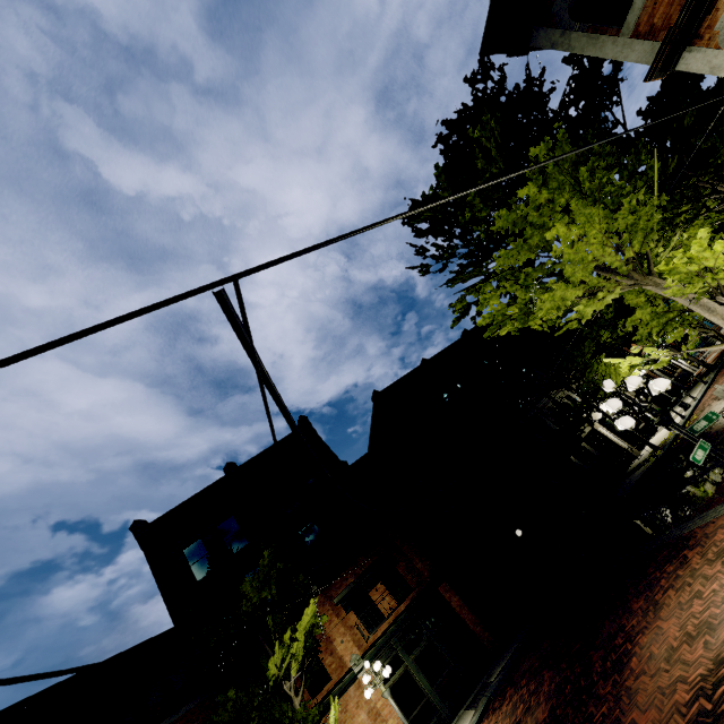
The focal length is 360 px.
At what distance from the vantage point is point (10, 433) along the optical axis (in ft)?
259

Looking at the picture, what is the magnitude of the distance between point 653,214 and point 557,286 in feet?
6.54

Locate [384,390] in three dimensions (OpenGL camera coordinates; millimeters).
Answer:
(1561, -2041, -25609)

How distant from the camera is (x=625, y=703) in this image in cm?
702

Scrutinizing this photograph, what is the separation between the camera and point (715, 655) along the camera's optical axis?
600cm

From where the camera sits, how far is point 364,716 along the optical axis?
1442 centimetres

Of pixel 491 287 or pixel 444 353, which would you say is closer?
pixel 491 287

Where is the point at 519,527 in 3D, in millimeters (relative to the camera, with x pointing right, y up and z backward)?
(8787, -9228, -20156)

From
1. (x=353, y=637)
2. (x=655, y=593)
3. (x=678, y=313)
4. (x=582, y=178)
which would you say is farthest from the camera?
(x=353, y=637)

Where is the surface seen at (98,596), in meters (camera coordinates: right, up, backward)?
(-56.85, -50.74, -78.25)

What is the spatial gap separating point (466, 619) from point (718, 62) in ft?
65.0

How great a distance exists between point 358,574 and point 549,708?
33.2 ft

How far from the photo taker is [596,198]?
7078 mm

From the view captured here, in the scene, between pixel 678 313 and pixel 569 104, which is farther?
pixel 569 104

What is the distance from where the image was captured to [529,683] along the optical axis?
37.7 ft

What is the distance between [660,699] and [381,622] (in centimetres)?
1141

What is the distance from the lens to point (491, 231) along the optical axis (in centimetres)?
872

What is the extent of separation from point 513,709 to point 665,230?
17132 mm

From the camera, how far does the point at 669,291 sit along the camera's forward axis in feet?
20.4

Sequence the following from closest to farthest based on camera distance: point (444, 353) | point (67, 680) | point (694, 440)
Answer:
point (694, 440) < point (67, 680) < point (444, 353)

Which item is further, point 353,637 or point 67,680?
point 353,637

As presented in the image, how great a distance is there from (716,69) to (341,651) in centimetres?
2088

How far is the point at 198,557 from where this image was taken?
18234 mm
